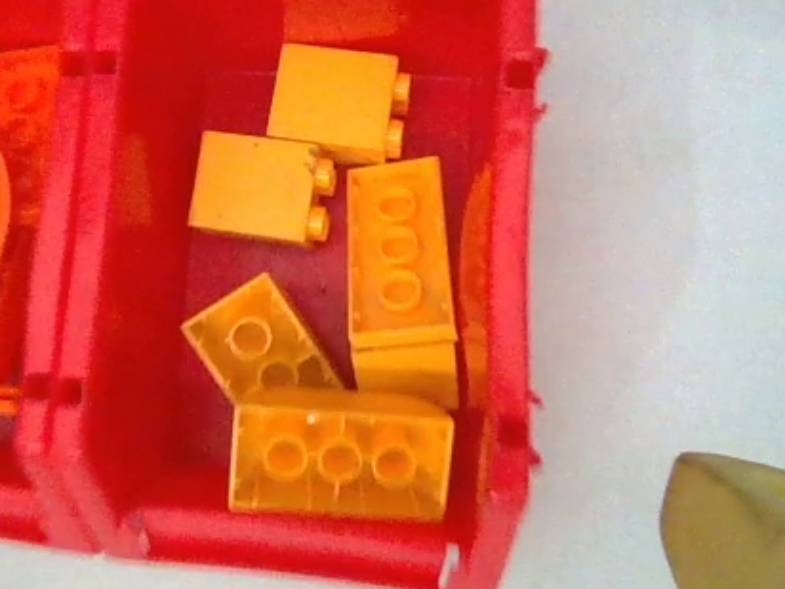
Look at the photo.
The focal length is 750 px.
**Question:** Once the picture is rotated 180 degrees, which would have the smaller top-origin y pixel value, the yellow lego at column 340, row 100 or the yellow plastic brick at column 319, row 452?
**Answer:** The yellow plastic brick

**Question:** Which of the yellow lego at column 340, row 100 or the yellow plastic brick at column 319, row 452 sits with a smaller gap to the image's lower border?
**Answer:** The yellow plastic brick

